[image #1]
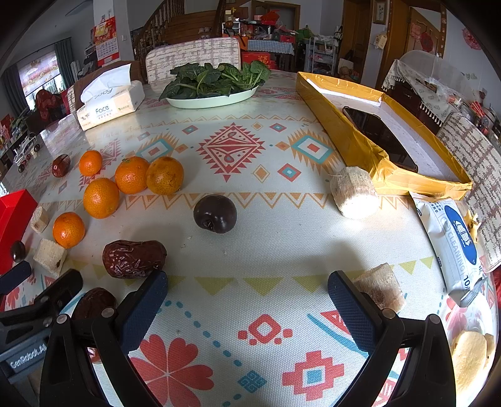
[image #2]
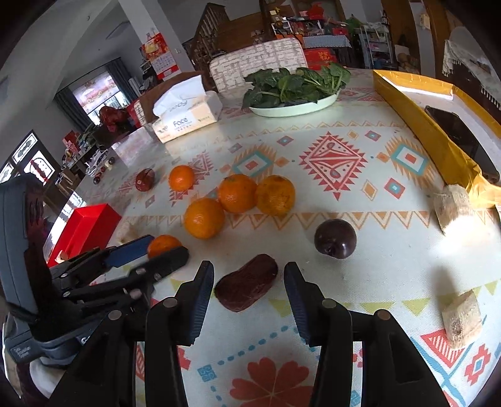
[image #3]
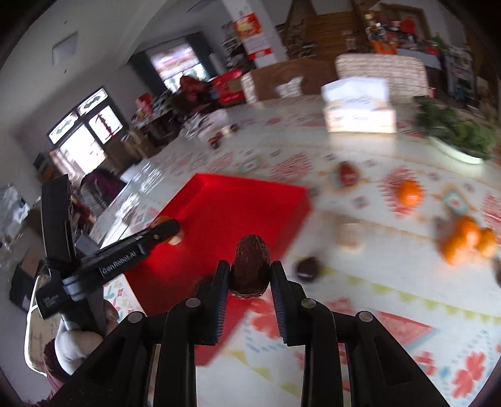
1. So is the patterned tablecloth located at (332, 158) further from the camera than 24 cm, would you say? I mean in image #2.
no
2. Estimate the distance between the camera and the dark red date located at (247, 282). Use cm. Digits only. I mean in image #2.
11.0
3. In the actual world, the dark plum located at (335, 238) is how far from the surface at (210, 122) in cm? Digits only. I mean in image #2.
33.5
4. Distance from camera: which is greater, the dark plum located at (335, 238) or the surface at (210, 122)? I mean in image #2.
surface at (210, 122)
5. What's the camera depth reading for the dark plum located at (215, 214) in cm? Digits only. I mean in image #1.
12.0
